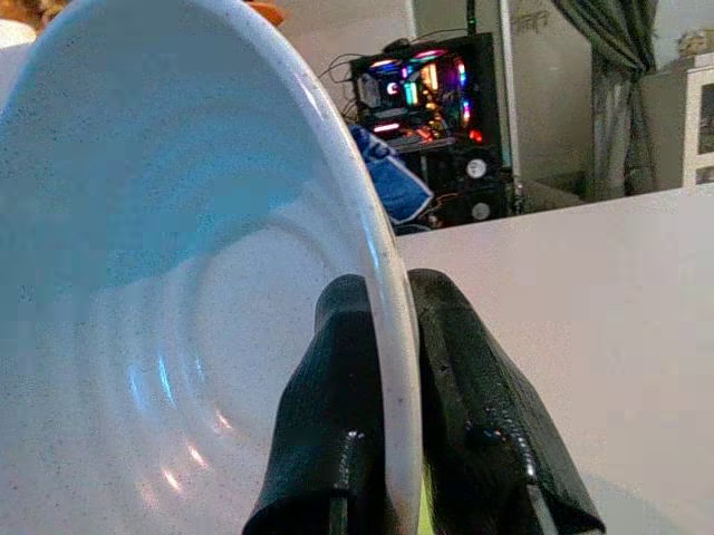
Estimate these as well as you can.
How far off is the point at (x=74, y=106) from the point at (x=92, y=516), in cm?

11.7 cm.

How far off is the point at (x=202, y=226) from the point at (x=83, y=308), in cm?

5.1 cm.

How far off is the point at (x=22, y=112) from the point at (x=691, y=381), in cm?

42.2 cm.

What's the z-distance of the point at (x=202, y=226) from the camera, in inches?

5.3 in.

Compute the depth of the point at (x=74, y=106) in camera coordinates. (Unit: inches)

4.4 in.

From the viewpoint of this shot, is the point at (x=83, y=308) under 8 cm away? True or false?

False.

